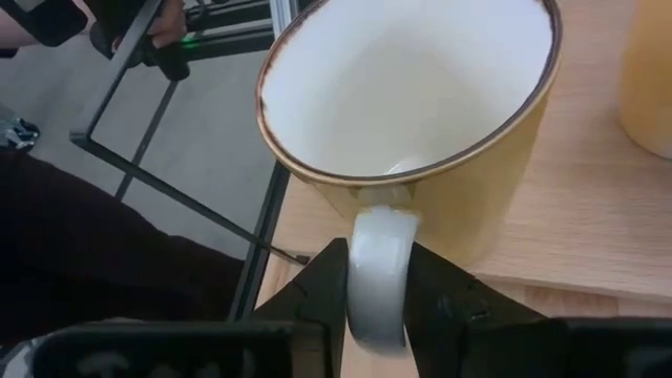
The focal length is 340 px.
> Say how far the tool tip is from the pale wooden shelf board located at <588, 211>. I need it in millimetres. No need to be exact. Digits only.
131
